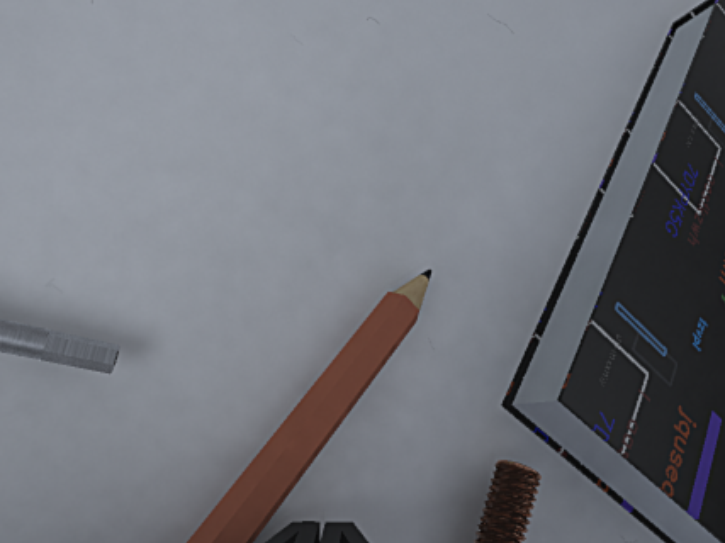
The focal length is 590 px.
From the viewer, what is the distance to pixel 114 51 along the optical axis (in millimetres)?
115

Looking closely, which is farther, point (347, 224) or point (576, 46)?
point (576, 46)

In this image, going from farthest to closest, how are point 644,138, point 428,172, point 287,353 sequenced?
point 644,138, point 428,172, point 287,353

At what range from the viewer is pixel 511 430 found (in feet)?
0.443

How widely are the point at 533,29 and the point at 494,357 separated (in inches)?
3.97

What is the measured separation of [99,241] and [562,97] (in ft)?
0.438

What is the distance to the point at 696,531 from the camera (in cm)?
13.7

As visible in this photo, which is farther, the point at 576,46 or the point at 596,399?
the point at 576,46

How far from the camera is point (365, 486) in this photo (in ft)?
0.379

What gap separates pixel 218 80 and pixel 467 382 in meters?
0.084

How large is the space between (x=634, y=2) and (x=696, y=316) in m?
0.120

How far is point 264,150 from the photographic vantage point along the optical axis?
124mm

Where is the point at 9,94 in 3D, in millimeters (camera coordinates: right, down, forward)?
(-60, -30, 105)

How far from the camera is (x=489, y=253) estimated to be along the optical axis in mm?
146

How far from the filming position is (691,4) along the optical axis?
0.735 ft

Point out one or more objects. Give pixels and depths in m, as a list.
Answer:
- pencil (287, 453): 0.102 m

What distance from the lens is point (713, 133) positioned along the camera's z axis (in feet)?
0.566

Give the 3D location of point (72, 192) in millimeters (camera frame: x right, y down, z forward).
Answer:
(-50, -14, 105)
